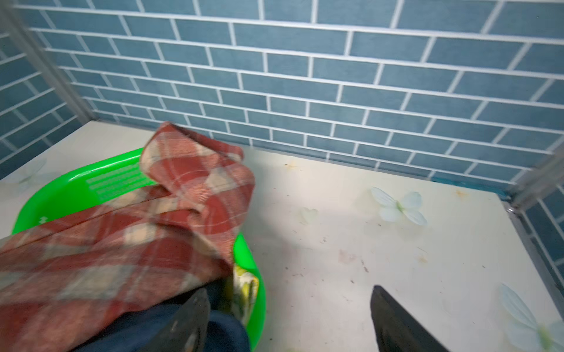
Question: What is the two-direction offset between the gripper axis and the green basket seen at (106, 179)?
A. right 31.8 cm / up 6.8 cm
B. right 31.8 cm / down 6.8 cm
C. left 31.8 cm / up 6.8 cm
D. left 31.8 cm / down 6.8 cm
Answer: D

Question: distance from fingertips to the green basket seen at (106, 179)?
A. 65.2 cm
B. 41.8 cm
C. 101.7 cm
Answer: B

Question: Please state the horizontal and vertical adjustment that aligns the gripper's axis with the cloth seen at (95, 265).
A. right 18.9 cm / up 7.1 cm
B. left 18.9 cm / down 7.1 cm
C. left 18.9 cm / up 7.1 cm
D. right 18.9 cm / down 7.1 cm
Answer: B

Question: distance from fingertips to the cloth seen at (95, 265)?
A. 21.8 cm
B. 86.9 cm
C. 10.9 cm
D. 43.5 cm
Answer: A

